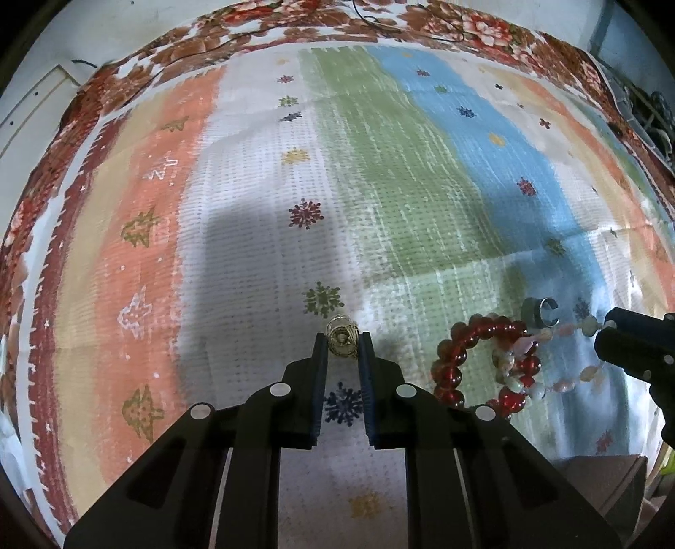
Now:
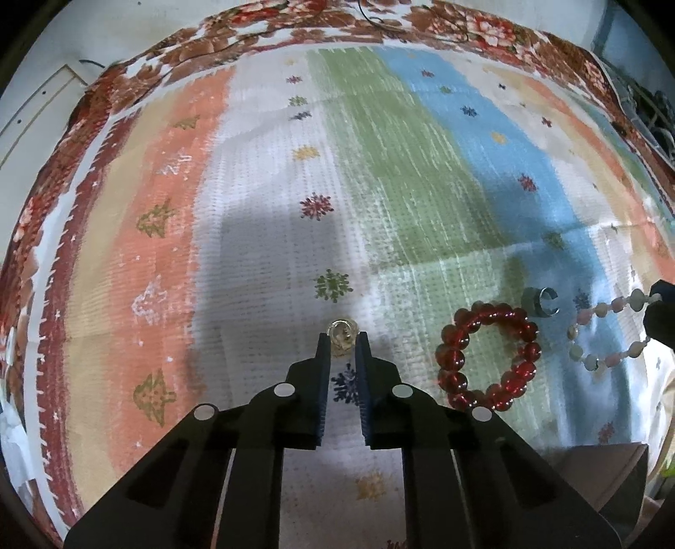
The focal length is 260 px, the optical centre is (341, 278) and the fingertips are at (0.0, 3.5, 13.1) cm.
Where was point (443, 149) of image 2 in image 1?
[439, 151]
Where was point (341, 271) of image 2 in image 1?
[332, 284]
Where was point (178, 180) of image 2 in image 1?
[163, 185]
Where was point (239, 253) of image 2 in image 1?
[224, 264]
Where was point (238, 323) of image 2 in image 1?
[224, 339]
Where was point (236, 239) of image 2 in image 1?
[221, 249]
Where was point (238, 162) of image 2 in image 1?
[225, 166]
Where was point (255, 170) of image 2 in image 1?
[242, 175]
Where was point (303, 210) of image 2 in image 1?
[291, 217]
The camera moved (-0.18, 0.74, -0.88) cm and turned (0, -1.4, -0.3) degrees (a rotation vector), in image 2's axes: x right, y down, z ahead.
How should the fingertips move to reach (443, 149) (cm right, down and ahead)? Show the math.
In image 1: (439, 151)
Lens distortion: too large to triangulate
Depth ≈ 19.6 cm
Right of the camera ≈ 8.9 cm
Down from the camera ≈ -11.3 cm
From the fingertips = (right, down, depth) - fingertips = (8.9, -11.3, 19.6) - (0.0, 3.5, 13.1) = (8.9, -14.8, 6.5) cm
Between the fingers? no
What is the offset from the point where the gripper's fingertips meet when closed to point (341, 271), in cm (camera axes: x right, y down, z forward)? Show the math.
In image 1: (332, 284)
Lens distortion: small
Without the rotation = (332, 284) rotated by (0, 1.4, 0.3) degrees = (338, 284)
Disparity in y = 284 - 271 = 13 px
Pixels from centre = 284 - 278 = 6 px
Depth = (focal length * move down - pixels from centre * move ahead) / disparity = (260 * 0.74 - 6 * (-0.88)) / 13 = (192.4 - (-5.28)) / 13 = 197.68 / 13 = 15.2 cm
Right of the camera = (x - centre x) * depth / focal length = (341 - 341) * 15.2 / 260 = 0.0 cm
Down from the camera = (y - centre y) * depth / focal length = (271 - 278) * 15.2 / 260 = -0.4 cm
From the fingertips = (right, down, depth) - fingertips = (0.0, -0.4, 15.2) - (0.0, 3.5, 13.1) = (0.0, -3.9, 2.1) cm
Between the fingers? no
